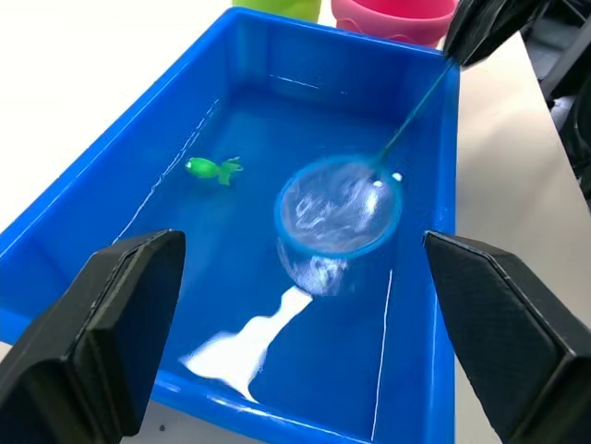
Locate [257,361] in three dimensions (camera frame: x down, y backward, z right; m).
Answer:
(0.072, -0.187, -0.019)

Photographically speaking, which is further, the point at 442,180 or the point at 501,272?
the point at 442,180

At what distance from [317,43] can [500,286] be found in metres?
0.264

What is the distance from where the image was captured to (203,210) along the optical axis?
0.240 meters

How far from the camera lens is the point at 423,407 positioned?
0.414 ft

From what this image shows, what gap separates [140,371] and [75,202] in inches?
5.30

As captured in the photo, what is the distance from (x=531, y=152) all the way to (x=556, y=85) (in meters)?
0.209

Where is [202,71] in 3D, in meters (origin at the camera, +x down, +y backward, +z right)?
(-0.107, -0.257, -0.065)

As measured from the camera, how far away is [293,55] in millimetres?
292

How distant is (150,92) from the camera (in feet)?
0.697

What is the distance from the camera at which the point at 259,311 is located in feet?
0.668

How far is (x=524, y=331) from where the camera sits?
62 millimetres

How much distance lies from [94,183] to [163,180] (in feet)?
0.201

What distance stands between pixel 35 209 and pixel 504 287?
18.0cm

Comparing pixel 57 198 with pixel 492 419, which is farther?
pixel 57 198

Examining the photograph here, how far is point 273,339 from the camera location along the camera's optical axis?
195mm

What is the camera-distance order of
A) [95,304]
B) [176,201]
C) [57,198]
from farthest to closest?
[176,201] → [57,198] → [95,304]

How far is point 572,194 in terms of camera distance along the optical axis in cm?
31.4

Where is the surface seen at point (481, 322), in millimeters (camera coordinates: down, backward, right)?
(20, -73, 38)

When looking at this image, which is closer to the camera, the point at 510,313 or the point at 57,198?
the point at 510,313

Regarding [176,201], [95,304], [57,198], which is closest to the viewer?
[95,304]

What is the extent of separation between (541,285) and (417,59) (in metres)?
0.250

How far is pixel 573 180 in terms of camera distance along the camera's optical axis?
32.6 centimetres
